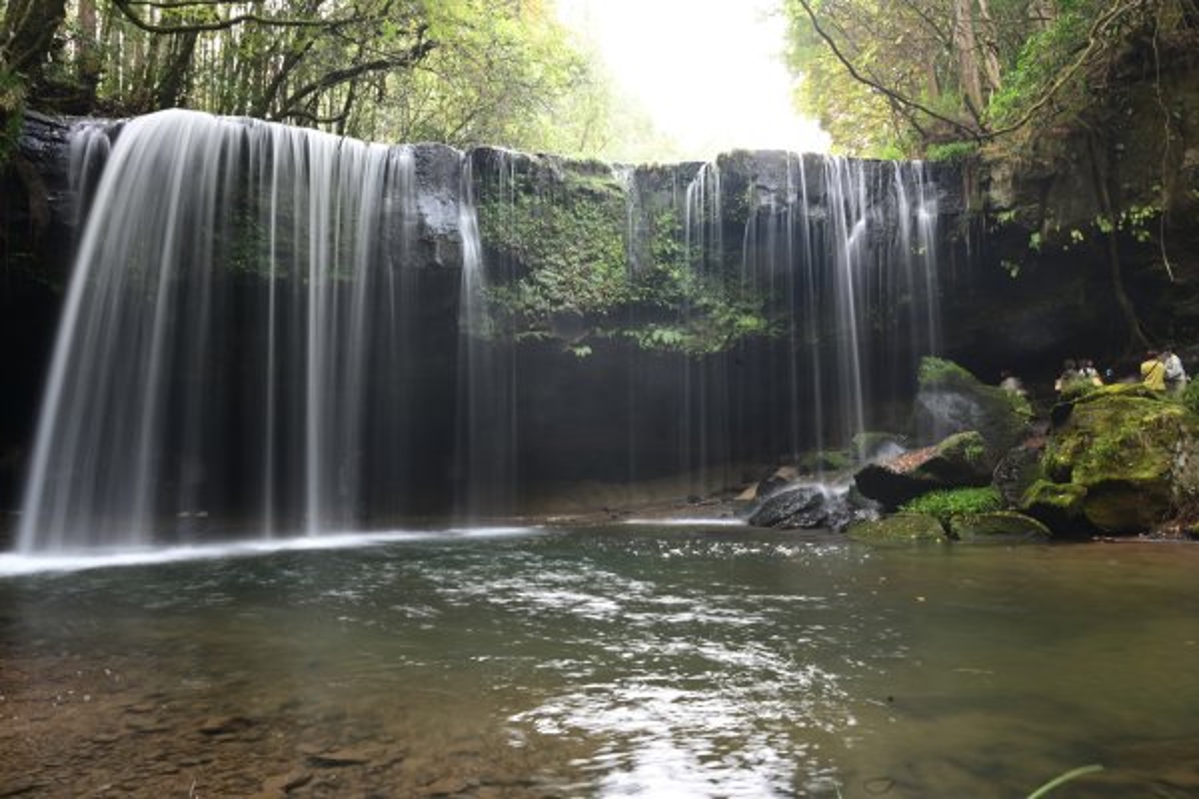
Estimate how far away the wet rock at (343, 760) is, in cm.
292.0
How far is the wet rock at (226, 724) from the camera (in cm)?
323.0
